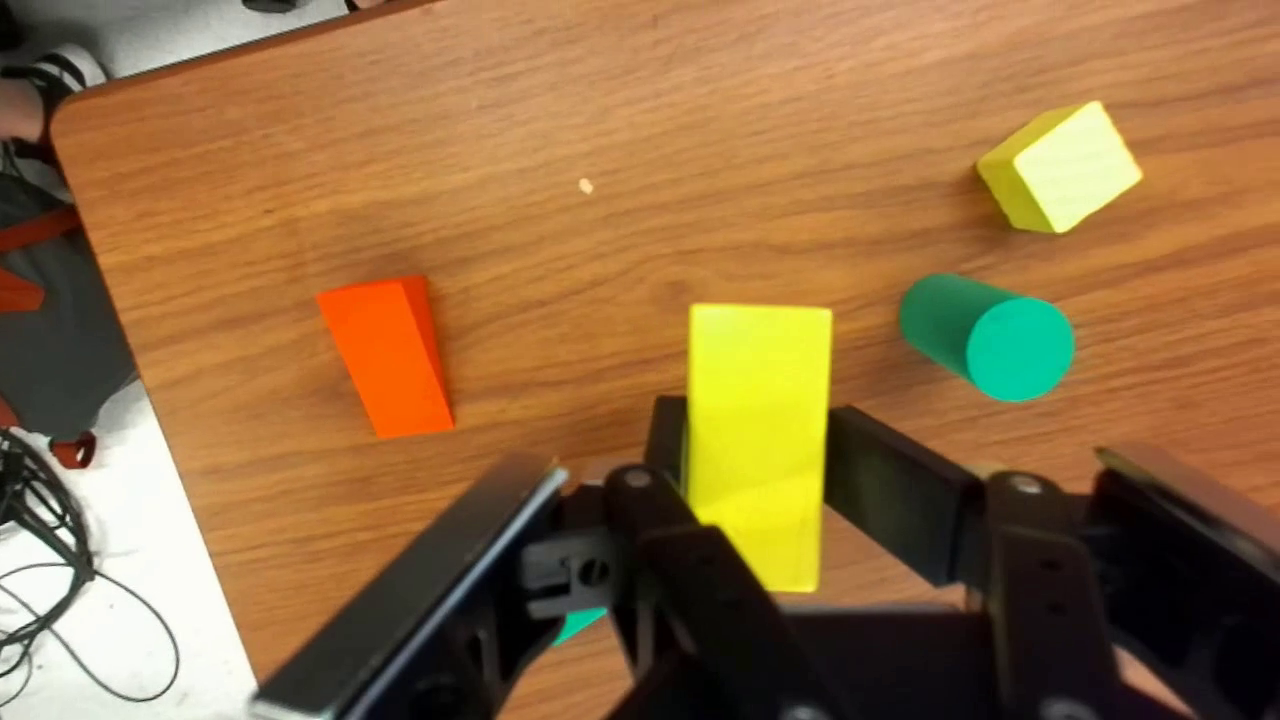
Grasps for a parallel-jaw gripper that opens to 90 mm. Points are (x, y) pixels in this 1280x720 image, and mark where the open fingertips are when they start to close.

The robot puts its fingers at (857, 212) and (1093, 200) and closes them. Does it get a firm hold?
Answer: No

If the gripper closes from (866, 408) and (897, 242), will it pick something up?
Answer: No

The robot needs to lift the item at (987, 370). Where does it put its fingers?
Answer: [[934, 402], [1018, 255]]

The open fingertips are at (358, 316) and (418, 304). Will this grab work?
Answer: No

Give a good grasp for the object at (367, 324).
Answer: [[332, 367], [468, 348]]

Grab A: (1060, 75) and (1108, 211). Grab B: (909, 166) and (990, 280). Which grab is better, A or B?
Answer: A

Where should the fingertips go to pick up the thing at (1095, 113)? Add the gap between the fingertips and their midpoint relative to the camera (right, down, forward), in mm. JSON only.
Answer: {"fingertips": [[1008, 102], [1069, 235]], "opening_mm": 50, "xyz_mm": [132, -64, 244]}

